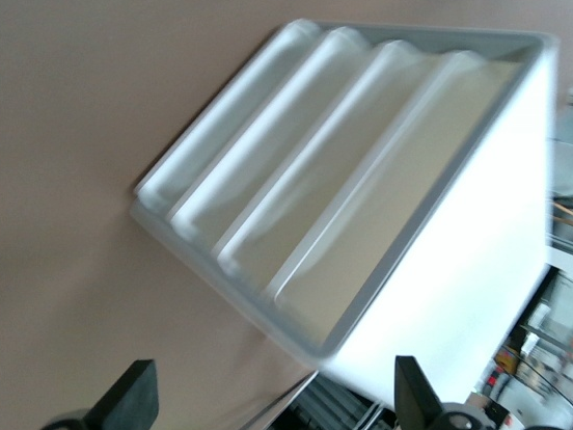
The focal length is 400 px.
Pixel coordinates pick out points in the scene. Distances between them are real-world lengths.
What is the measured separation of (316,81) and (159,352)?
1.246ft

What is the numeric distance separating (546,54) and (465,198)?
0.402 ft

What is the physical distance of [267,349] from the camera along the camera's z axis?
26.12 inches

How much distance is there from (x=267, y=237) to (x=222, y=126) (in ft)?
0.541

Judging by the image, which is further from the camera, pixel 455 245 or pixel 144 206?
pixel 144 206

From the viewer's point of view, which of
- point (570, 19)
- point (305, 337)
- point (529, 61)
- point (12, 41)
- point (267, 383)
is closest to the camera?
point (305, 337)

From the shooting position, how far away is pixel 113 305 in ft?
1.473

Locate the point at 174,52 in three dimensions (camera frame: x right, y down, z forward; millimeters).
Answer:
(-108, -158, 394)

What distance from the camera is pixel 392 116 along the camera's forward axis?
348mm

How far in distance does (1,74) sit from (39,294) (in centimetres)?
20.0

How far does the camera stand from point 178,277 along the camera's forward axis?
0.494m

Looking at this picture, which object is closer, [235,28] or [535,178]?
[535,178]

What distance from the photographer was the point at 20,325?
15.39 inches

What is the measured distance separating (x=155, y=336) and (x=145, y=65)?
31.5 cm

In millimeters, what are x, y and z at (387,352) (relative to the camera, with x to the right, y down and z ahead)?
(72, 97, 282)

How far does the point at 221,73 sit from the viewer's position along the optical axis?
1.425 feet

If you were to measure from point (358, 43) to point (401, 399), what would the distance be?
35.3 cm

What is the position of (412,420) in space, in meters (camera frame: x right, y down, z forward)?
(0.039, 0.063, 0.122)

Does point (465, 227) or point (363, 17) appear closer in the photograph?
point (465, 227)

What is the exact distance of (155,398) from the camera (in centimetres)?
15.2

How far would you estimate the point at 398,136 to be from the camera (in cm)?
31.3

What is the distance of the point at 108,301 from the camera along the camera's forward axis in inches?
17.44

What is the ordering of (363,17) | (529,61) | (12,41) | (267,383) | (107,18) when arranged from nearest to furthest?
(529,61), (12,41), (107,18), (363,17), (267,383)
